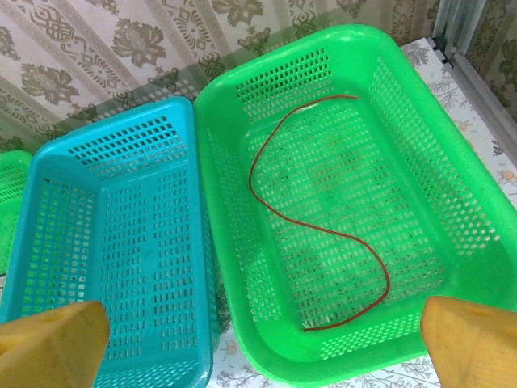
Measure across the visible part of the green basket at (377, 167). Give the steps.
Physical size ≈ 26.4 cm
Opposite edges: (218, 257), (471, 150)
Size in the image = sqrt((471 - 218)^2 + (257 - 150)^2) = 275 px
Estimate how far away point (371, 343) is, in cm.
27.3
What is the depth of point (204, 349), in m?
0.281
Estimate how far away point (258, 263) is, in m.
0.370
